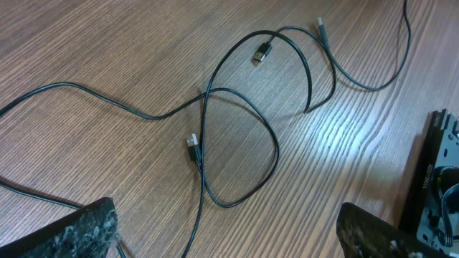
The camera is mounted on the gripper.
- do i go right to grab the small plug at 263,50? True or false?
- True
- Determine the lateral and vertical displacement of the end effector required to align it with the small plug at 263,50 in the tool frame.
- 1.8 inches to the right / 1.2 inches up
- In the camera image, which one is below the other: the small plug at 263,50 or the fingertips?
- The fingertips
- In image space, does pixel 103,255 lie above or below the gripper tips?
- Below
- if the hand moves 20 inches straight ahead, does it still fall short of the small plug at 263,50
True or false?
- False
